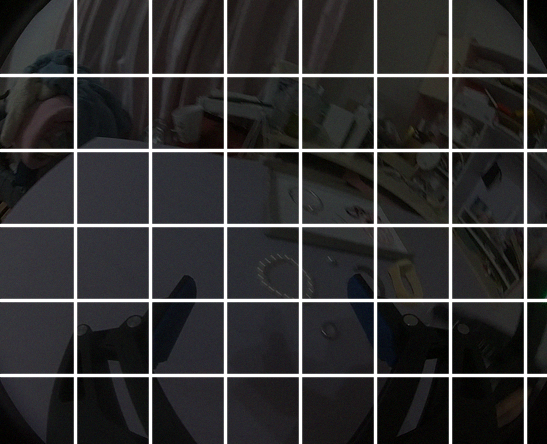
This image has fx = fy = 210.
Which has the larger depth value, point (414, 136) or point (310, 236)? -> The farther one is point (414, 136).
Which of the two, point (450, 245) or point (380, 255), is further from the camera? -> Point (450, 245) sits farther back.
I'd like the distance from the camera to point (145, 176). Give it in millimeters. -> Somewhere near 311 millimetres.
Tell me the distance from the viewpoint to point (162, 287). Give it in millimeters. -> Maybe 186 millimetres.
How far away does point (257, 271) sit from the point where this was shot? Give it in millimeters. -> The depth is 240 millimetres.
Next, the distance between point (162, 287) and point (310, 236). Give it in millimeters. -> I get 204 millimetres.
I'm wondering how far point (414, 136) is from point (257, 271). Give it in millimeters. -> About 1332 millimetres apart.
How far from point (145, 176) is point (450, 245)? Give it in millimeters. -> approx 868 millimetres
